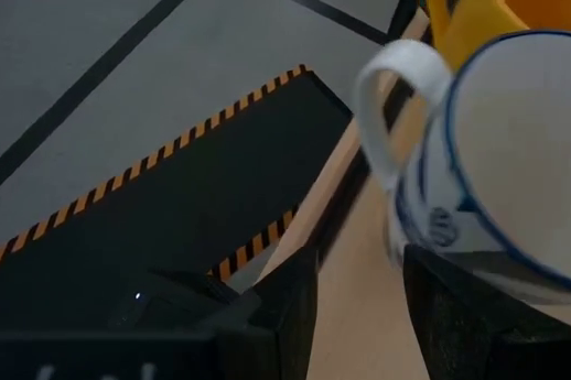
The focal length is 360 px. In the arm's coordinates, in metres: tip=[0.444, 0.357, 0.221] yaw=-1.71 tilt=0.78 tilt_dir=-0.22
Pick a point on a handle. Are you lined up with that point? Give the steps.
Handle: at (406, 56)
Where the gripper would land if lowered vertically: (342, 303)
Gap right in the picture ~ 0.013 m
Gap up in the picture ~ 0.066 m
Picture right, in the arm's axes = (cos(yaw), sin(yaw)) = (cos(-1.71), sin(-1.71)) = (-0.139, -0.990)
Picture up, in the arm's axes = (-sin(yaw), cos(yaw)) = (0.990, -0.139)
Move = gap right * picture right + gap up * picture up = 0.013 * (-0.139, -0.990) + 0.066 * (0.990, -0.139) = (0.064, -0.022) m
Goal = tip + move = (0.444, 0.357) + (0.064, -0.022) = (0.508, 0.335) m
Distance to move = sqrt(0.064**2 + (-0.022)**2) = 0.068 m
Lined up (within 0.02 m)? 0.068 >= 0.02, so no
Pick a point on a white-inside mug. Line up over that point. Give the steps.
White-inside mug: at (538, 177)
Where the gripper would land if lowered vertically: (342, 303)
Gap right in the picture ~ 0.049 m
Gap up in the picture ~ 0.022 m
Picture right, in the arm's axes = (cos(yaw), sin(yaw)) = (cos(-1.71), sin(-1.71)) = (-0.139, -0.990)
Picture up, in the arm's axes = (-sin(yaw), cos(yaw)) = (0.990, -0.139)
Move = gap right * picture right + gap up * picture up = 0.049 * (-0.139, -0.990) + 0.022 * (0.990, -0.139) = (0.015, -0.052) m
Goal = tip + move = (0.444, 0.357) + (0.015, -0.052) = (0.459, 0.305) m
Distance to move = sqrt(0.015**2 + (-0.052)**2) = 0.054 m
Already lined up (within 0.02 m)? 0.054 >= 0.02, so no
